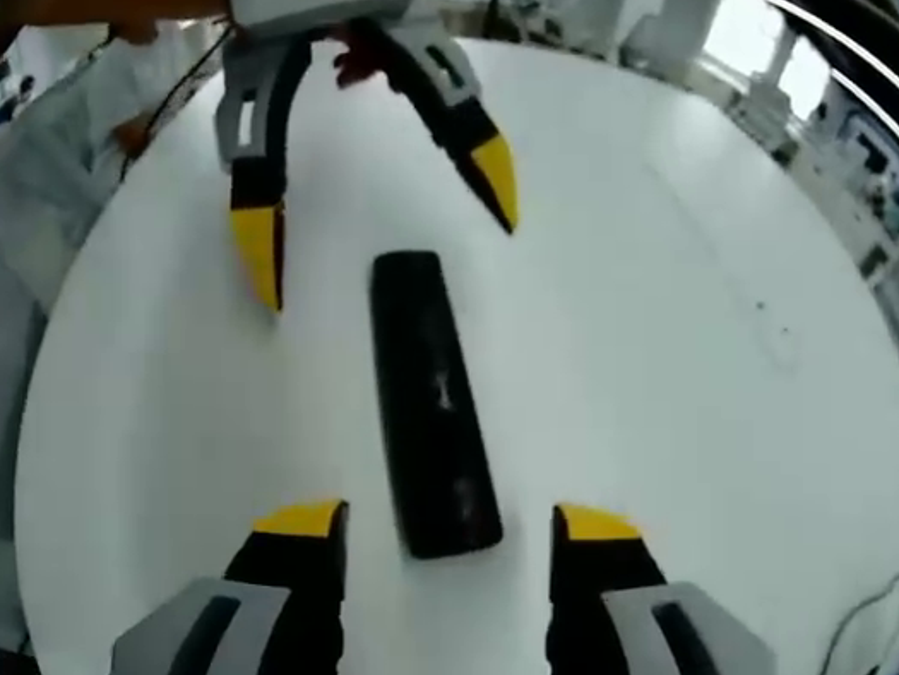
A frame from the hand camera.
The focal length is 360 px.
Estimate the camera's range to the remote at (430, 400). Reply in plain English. 15.5 cm or so.
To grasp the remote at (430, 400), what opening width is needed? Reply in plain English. Looks like 4.2 cm.
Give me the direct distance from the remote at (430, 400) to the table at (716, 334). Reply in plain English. Just about 21.0 cm.
